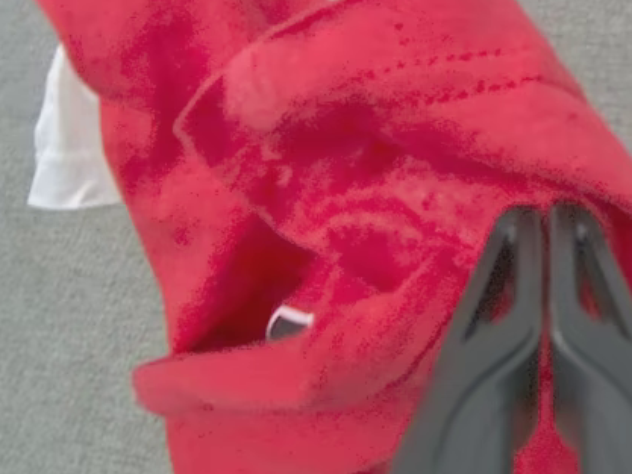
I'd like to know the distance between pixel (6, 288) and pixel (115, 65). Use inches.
5.7

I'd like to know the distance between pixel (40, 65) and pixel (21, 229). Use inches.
3.1

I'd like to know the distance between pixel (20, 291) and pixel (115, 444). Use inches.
2.7

